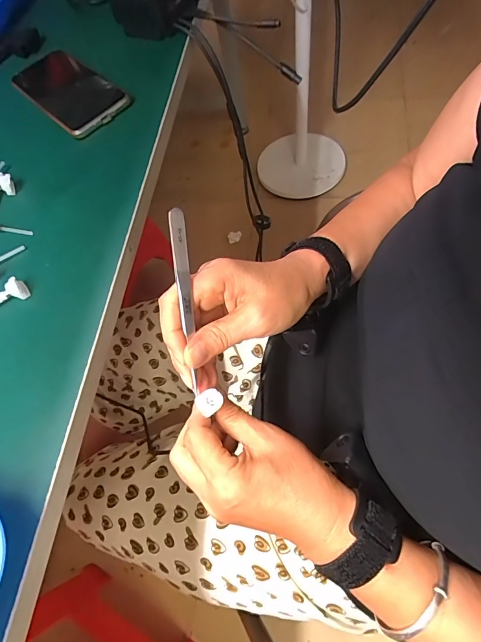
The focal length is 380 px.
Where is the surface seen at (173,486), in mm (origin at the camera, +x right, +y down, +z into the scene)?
(-80, 196, 449)

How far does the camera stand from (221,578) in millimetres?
404

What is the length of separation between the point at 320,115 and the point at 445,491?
1.36 metres

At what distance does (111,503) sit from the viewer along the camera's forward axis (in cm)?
46.8

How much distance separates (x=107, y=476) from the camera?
0.50 meters

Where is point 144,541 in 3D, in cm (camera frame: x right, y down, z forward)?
(-11.1, 25.5, 43.8)

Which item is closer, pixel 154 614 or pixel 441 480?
pixel 441 480

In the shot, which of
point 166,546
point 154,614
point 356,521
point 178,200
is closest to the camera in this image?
point 356,521

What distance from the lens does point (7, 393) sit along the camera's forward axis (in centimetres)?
29.0

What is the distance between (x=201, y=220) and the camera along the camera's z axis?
4.431 ft

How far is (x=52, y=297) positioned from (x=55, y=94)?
63.7 centimetres

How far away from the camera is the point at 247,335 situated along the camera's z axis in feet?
0.85

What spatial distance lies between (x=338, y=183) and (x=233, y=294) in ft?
3.67

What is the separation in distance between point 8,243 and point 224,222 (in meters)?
1.09

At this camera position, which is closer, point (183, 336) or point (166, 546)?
point (183, 336)

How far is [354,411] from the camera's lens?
32.6cm

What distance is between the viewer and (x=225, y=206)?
4.518 feet

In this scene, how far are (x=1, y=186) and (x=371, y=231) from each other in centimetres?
35.8

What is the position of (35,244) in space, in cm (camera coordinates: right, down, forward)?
(-18.9, -7.0, 34.8)

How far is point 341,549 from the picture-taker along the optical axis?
23.5 centimetres

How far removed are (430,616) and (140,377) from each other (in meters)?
0.47

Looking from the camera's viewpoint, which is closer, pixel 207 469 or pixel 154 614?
pixel 207 469

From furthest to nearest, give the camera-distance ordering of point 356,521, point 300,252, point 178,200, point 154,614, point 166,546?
point 178,200 → point 154,614 → point 166,546 → point 300,252 → point 356,521
